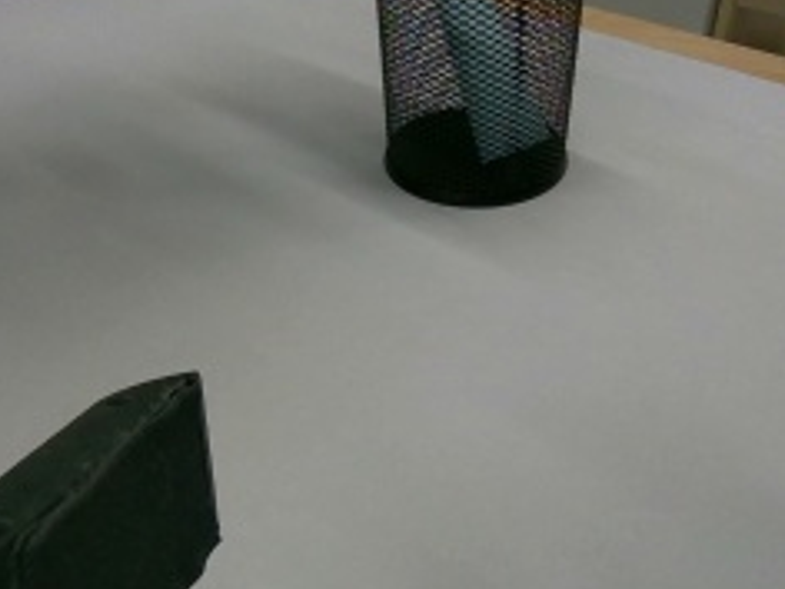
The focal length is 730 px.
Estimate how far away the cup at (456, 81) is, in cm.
29.4
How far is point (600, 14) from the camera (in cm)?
52.9
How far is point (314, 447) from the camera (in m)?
0.210
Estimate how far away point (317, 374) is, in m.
0.232
